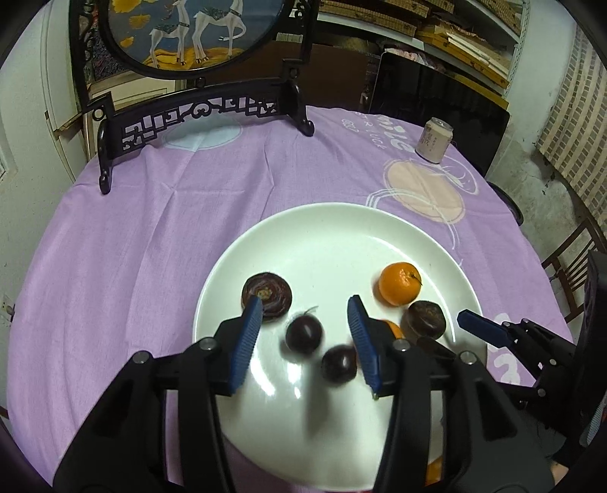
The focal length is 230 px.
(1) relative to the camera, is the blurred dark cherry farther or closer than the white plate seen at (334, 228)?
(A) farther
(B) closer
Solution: B
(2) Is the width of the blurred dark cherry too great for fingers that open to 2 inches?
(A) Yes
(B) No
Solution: B
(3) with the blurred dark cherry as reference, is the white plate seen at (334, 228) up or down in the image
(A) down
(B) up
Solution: B
